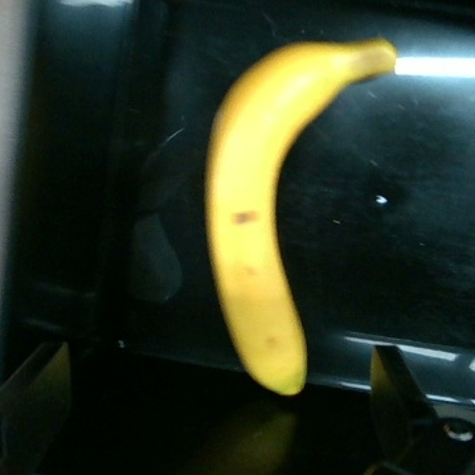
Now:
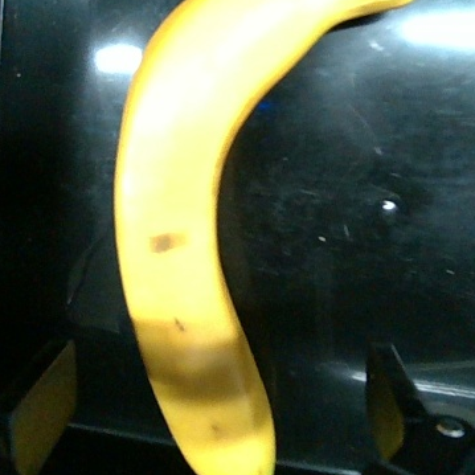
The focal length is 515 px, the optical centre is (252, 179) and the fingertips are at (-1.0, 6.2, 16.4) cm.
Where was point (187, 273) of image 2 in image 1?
[255, 238]
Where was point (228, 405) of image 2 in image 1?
[279, 326]
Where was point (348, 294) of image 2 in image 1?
[353, 259]
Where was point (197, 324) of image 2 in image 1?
[262, 271]
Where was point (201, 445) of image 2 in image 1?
[260, 352]
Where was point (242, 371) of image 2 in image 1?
[288, 305]
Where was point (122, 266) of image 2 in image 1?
[214, 233]
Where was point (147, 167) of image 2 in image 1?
[232, 171]
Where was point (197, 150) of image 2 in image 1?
[263, 160]
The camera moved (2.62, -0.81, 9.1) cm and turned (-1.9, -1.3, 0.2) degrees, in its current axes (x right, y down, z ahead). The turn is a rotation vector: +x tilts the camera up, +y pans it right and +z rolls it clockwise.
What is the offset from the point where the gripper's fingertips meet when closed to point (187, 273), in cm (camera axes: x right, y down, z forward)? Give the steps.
Match in image 1: (255, 238)
Lens distortion: small
Corrected for the turn = (255, 238) rotated by (1.9, 1.3, -0.2) degrees = (267, 221)
Shift in x = 267 − 187 = 80 px
Pixels from centre = 267 − 252 = 15 px
Depth = (focal length × move right − pixels from centre × move ahead) ÷ shift = (515 × 2.62 − 15 × 9.1) ÷ 80 = (1349.3 − 136.5) ÷ 80 = 1212.8 ÷ 80 = 15.2 cm
Right of the camera = (x − centre x) × depth ÷ focal length = (187 − 252) × 15.2 ÷ 515 = -1.9 cm
Down from the camera = (y − centre y) × depth ÷ focal length = (273 − 179) × 15.2 ÷ 515 = 2.8 cm
From the fingertips = (right, down, depth) − fingertips = (-1.9, 2.8, 15.2) − (-1.0, 6.2, 16.4) = (-0.9, -3.4, -1.2) cm
Would closing now pinch that exact spot? no
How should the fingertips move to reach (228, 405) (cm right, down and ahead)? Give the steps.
Match in image 1: (279, 326)
Lens distortion: small
Corrected for the turn = (279, 326) rotated by (1.9, 1.3, -0.2) degrees = (291, 308)
Shift in y = 308 − 405 = -97 px
Pixels from centre = 308 − 179 = 129 px
Depth = (focal length × move down − pixels from centre × move ahead) ÷ shift = (515 × (-0.81) − 129 × 9.1) ÷ (-97) = (-417.15 − 1173.9) ÷ (-97) = -1591.05 ÷ (-97) = 16.4 cm
Right of the camera = (x − centre x) × depth ÷ focal length = (228 − 252) × 16.4 ÷ 515 = -0.8 cm
Down from the camera = (y − centre y) × depth ÷ focal length = (405 − 179) × 16.4 ÷ 515 = 7.2 cm
From the fingertips = (right, down, depth) − fingertips = (-0.8, 7.2, 16.4) − (-1.0, 6.2, 16.4) = (0.2, 1.0, 0.0) cm
Would closing now pinch that exact spot? maybe
